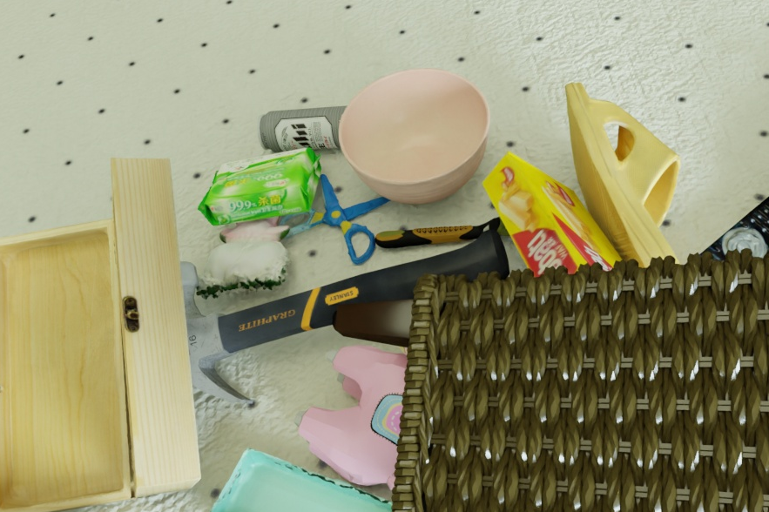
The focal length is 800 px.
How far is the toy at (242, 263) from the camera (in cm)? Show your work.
Opposite edges: (207, 259), (288, 259)
Actual span ~ 7.9 cm
Span in pixels = 288 - 207 = 81 px
Distance from the camera = focal length * actual span / span in pixels = 800 * 7.9 / 81 = 78.0 cm
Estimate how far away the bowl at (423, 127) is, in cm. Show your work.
Opposite edges: (339, 136), (488, 136)
Actual span ~ 14.9 cm
Span in pixels = 488 - 339 = 149 px
Distance from the camera = focal length * actual span / span in pixels = 800 * 14.9 / 149 = 80.0 cm
